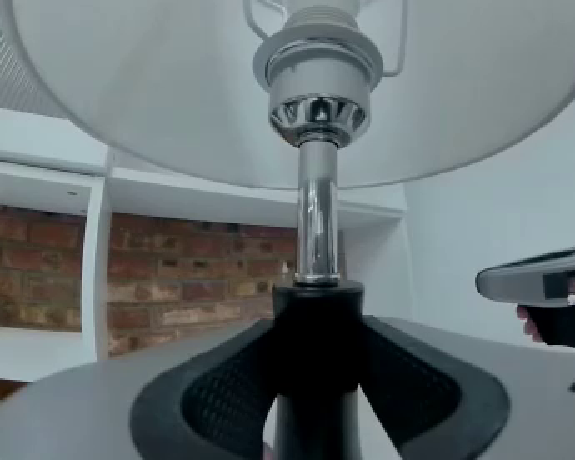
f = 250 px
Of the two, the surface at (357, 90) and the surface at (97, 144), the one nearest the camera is the surface at (357, 90).
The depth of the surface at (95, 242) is 27.7 centimeters.
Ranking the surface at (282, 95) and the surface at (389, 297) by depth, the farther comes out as the surface at (389, 297).
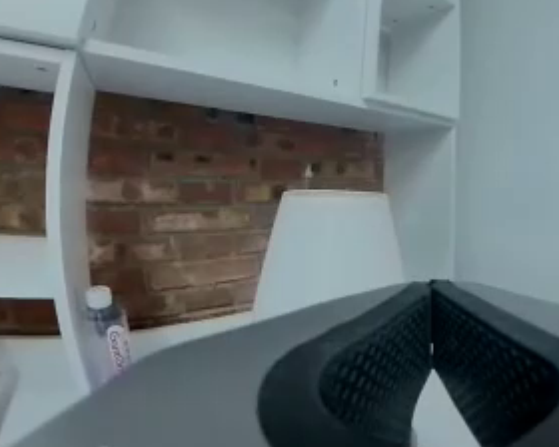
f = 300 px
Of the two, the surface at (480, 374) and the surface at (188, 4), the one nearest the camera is the surface at (480, 374).
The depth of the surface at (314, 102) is 47.3 centimeters.
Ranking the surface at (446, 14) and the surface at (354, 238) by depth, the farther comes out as the surface at (446, 14).
